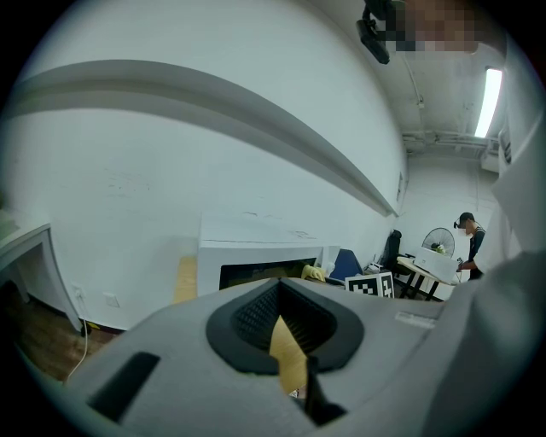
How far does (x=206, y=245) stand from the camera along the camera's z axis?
20.2 cm

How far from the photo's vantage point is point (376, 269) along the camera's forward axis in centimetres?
180.1

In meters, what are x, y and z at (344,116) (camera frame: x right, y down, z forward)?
(0.455, -0.661, 0.666)

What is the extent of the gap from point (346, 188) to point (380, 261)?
2.098 metres

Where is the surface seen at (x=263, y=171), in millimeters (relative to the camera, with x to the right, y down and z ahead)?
(-66, -240, 664)

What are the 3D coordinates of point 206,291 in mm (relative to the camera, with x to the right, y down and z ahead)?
(-135, 149, 215)

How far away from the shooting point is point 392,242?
204.9cm

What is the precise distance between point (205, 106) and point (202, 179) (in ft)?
1.159

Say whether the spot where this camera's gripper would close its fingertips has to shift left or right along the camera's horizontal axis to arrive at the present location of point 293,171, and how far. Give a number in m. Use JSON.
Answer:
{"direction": "right", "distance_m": 0.099}

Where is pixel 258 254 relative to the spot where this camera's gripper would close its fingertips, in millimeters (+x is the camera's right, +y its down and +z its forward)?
(-42, 26, 145)

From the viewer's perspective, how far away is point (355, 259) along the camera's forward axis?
1011 mm

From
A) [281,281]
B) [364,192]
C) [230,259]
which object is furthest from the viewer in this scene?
[364,192]

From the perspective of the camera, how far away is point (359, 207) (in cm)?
132.5

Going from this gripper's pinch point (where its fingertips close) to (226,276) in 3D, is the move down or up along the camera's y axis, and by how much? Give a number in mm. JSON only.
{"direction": "down", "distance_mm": 65}

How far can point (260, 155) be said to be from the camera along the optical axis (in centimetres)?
63.9

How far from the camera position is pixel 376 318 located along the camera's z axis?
0.141ft

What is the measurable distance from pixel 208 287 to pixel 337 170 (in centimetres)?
111.9

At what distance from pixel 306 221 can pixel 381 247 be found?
2589mm

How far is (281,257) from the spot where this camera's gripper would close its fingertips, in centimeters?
18.5

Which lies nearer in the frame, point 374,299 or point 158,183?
point 374,299

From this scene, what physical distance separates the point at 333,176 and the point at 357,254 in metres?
1.238

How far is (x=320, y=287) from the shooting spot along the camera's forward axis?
9.0 cm

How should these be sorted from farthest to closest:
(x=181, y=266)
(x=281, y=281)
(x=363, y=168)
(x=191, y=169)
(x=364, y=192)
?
(x=364, y=192), (x=363, y=168), (x=191, y=169), (x=181, y=266), (x=281, y=281)

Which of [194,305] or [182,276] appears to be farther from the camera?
[182,276]

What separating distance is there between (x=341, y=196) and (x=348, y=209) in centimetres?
20.5

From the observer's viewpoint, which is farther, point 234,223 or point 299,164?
point 299,164

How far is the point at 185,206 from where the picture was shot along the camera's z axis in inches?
19.94
